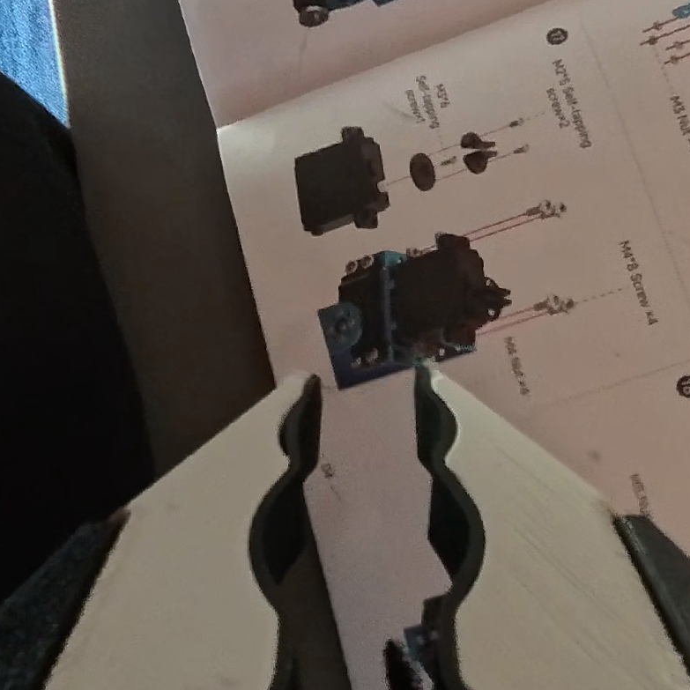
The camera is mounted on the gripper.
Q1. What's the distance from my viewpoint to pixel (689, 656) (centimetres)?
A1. Around 6.9 cm

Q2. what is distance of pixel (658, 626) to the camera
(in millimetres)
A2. Around 73 mm

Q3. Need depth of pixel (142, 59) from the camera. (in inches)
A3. Around 9.1 in

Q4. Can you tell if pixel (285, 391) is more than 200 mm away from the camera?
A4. No

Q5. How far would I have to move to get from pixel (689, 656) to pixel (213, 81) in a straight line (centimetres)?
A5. Around 19.5 cm

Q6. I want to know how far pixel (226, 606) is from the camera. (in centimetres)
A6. Around 7.8 cm

